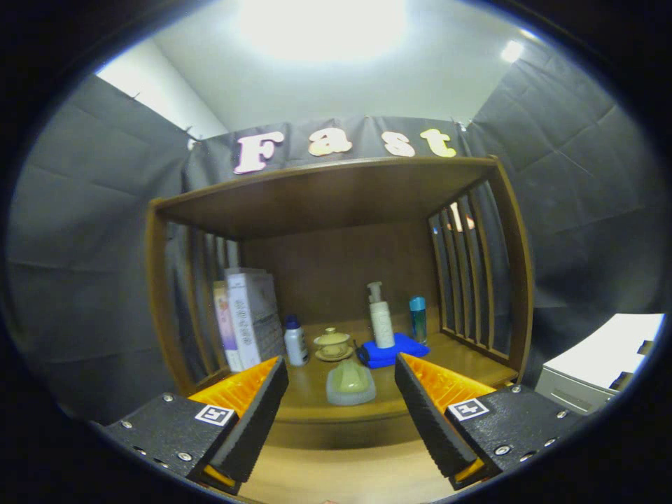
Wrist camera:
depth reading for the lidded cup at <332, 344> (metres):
0.442
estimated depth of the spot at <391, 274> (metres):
0.583
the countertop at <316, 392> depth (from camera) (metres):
0.317
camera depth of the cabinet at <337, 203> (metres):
0.397
